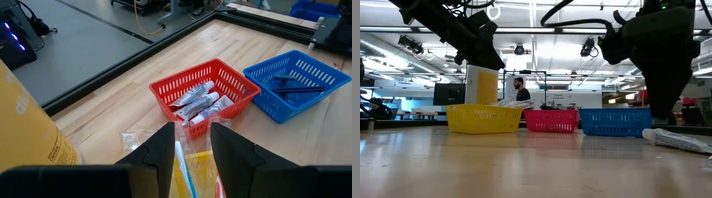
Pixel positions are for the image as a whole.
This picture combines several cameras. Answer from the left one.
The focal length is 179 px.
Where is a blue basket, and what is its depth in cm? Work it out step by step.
Location: (293, 82)
Endpoints: (253, 102), (321, 61)
Apparent span = √((321 − 253)² + (102 − 61)²) = 79 px
Real span ≈ 15.4 cm
Distance from the camera = focal length × real span / apparent span = 179 × 15.4 / 79 = 34.9 cm
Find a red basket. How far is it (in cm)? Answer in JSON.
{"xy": [204, 94], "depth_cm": 32.7}
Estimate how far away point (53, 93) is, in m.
1.569
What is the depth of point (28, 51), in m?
1.891
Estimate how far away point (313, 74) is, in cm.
34.5
